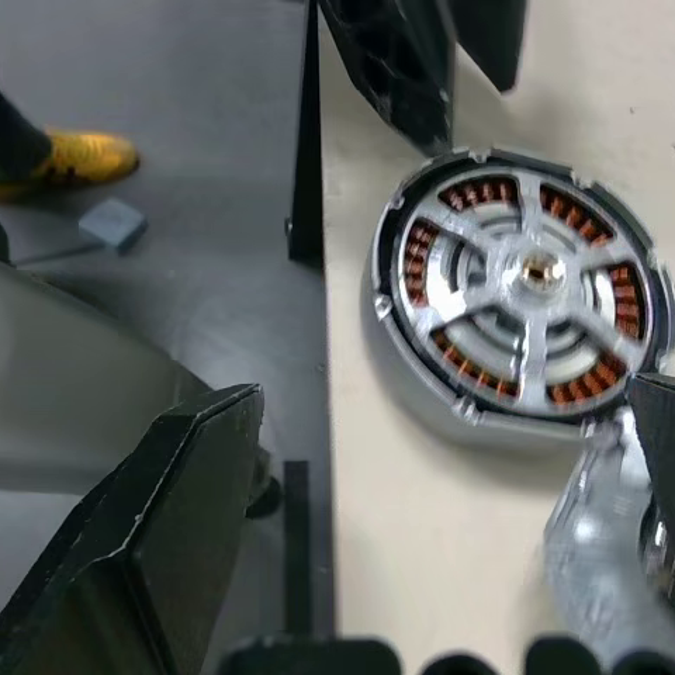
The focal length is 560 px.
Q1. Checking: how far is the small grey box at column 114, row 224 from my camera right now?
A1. 0.869 m

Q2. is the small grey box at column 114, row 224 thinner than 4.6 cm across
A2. no

